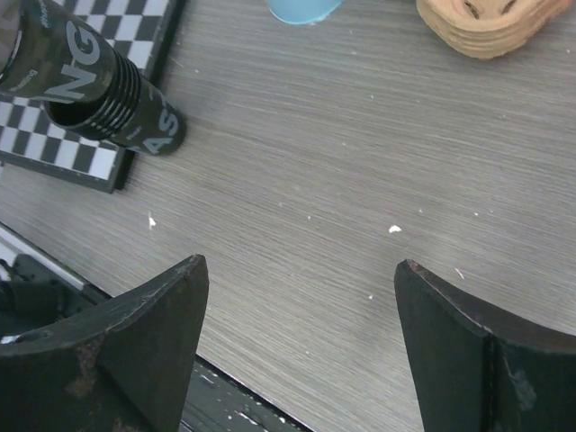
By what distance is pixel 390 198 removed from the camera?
34.6cm

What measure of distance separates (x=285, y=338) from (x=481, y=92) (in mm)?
282

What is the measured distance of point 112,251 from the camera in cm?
48.0

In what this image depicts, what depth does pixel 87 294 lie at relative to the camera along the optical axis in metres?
0.480

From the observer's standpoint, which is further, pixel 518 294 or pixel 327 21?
pixel 327 21

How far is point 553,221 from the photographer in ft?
0.942

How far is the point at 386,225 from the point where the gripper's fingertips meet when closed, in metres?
0.211

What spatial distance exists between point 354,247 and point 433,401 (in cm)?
24.9

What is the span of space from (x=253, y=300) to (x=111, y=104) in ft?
0.736

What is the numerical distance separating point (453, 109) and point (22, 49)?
33.4 centimetres

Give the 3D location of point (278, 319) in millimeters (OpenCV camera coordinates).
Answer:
(-8, 99, 370)

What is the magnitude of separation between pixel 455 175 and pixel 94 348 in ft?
1.032

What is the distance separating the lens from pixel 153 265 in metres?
0.448

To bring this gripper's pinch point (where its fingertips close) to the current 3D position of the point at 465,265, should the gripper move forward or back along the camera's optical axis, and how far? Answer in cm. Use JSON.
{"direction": "forward", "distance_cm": 15.9}

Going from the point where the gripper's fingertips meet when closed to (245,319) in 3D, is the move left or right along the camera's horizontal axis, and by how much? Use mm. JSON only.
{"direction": "left", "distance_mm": 46}

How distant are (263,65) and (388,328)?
307 millimetres

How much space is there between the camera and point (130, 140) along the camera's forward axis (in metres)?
0.405

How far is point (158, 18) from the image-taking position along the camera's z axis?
0.491 metres

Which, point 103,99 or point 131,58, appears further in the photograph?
point 131,58

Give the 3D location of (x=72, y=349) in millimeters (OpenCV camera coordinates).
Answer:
(-36, 23, 67)

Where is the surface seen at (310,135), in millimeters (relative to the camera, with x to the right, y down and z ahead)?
(24, -81, 393)

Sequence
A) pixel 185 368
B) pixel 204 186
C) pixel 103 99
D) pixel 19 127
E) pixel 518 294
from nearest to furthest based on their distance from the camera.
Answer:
1. pixel 185 368
2. pixel 518 294
3. pixel 103 99
4. pixel 204 186
5. pixel 19 127

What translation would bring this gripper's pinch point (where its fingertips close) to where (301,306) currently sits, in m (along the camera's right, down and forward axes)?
(0.009, 0.064, 0.213)

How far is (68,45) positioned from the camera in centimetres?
30.2

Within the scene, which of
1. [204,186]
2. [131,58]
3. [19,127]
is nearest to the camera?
[204,186]

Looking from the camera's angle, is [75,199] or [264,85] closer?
[264,85]

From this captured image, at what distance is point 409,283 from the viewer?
0.128 metres
